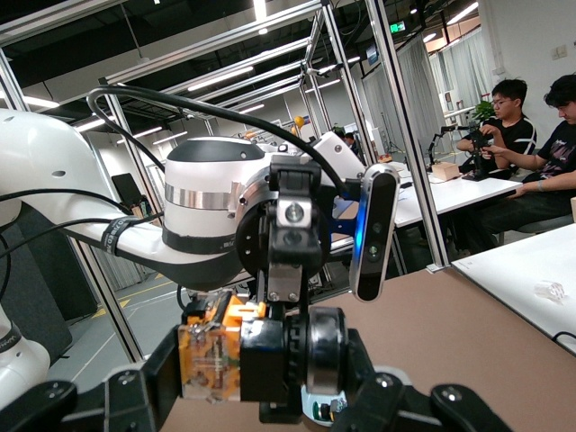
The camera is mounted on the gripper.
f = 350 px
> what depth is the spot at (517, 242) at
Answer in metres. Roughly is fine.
Around 1.20 m.
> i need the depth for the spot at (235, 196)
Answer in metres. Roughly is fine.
The depth is 0.30 m.
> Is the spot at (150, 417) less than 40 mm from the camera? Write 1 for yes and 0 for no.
0
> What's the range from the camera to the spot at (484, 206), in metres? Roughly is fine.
Close to 2.08 m.
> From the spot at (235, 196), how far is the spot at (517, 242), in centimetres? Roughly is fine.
Estimated: 124 cm.
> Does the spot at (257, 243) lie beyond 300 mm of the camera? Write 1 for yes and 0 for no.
0
